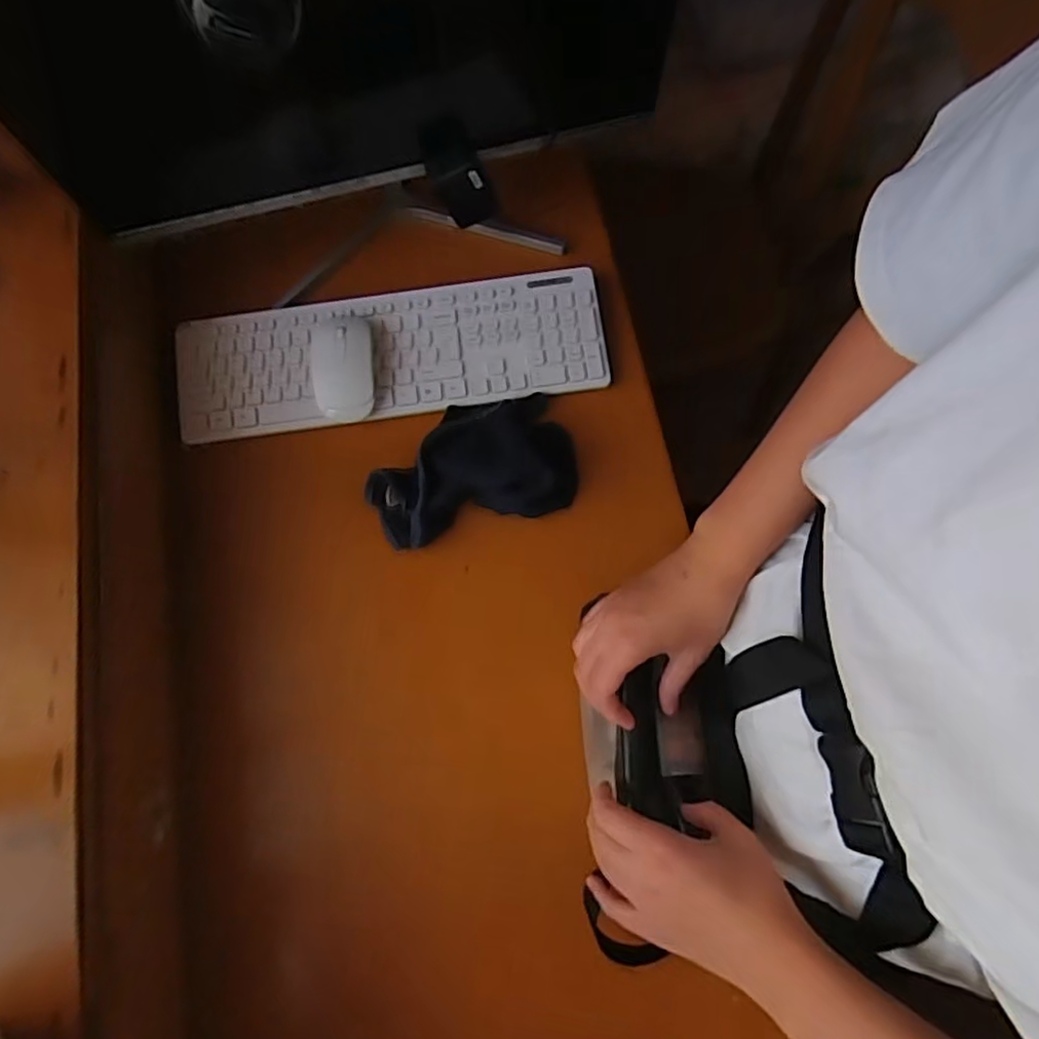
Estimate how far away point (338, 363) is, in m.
0.62
